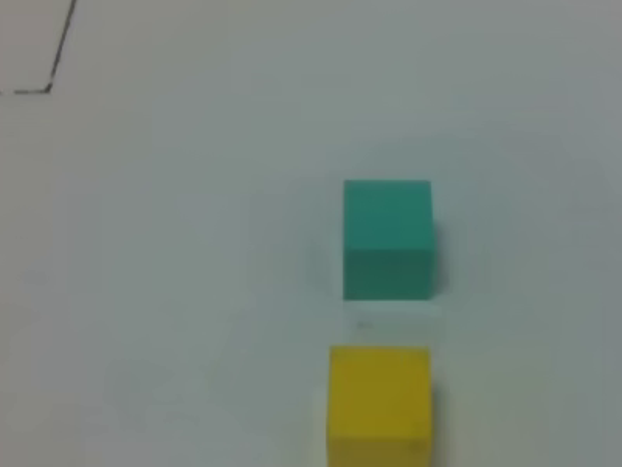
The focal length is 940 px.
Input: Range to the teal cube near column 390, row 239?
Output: 41.1 cm
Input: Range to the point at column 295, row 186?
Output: 48.3 cm
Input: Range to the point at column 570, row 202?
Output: 47.3 cm
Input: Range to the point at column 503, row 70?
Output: 53.9 cm
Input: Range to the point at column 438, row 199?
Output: 47.6 cm
